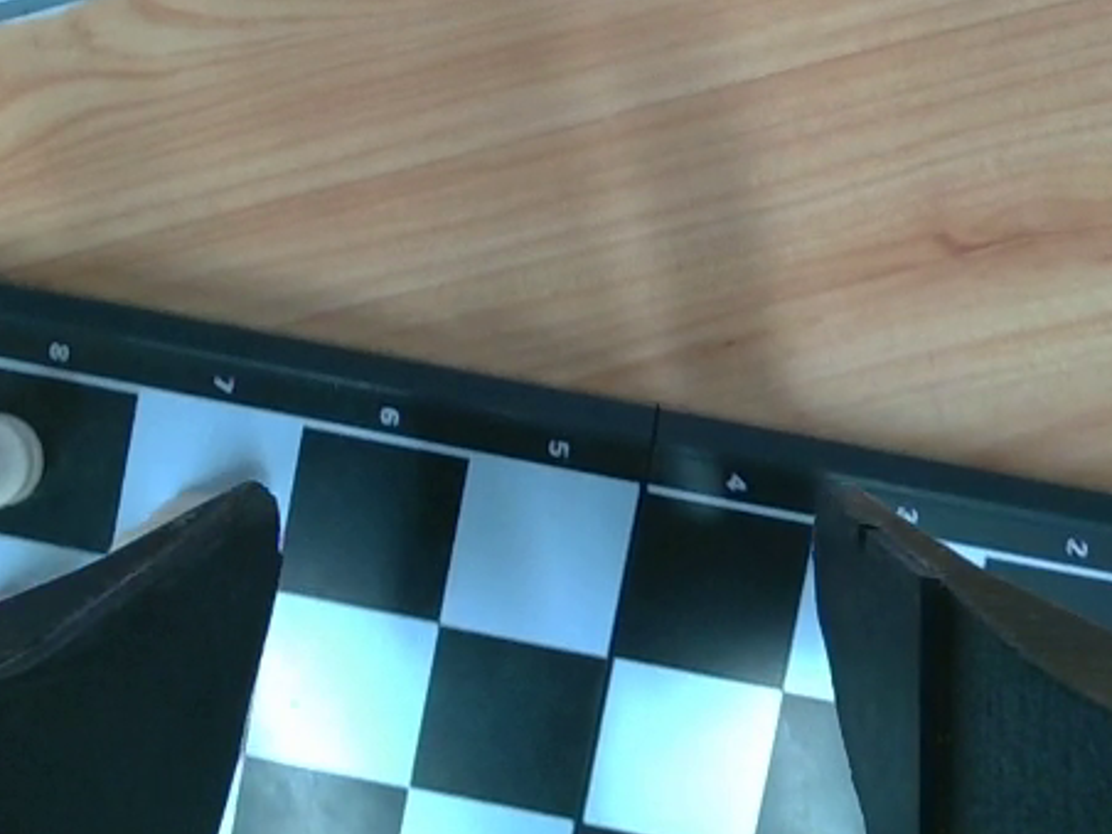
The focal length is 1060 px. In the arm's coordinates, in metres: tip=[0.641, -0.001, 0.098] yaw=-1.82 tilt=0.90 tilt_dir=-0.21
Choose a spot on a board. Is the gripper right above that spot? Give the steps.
Board: at (540, 781)
Where the gripper would land: (564, 481)
Offset right in the image ≈ -0.004 m
Offset up in the image ≈ -0.056 m
Image right, in the arm's axes = (cos(yaw), sin(yaw)) = (cos(-1.82), sin(-1.82)) = (-0.247, -0.969)
Image up, in the arm's axes = (-sin(yaw), cos(yaw)) = (0.969, -0.247)
Move = offset right × image right + offset up × image up = -0.004 × (-0.247, -0.969) + (-0.056) × (0.969, -0.247) = (-0.053, 0.018) m
Goal = tip + move = (0.641, -0.001) + (-0.053, 0.018) = (0.588, 0.017) m
Length of the move = √((-0.053)² + 0.018²) = 0.056 m
Lined up (within 0.02 m)? 0.056 ≥ 0.02, so no
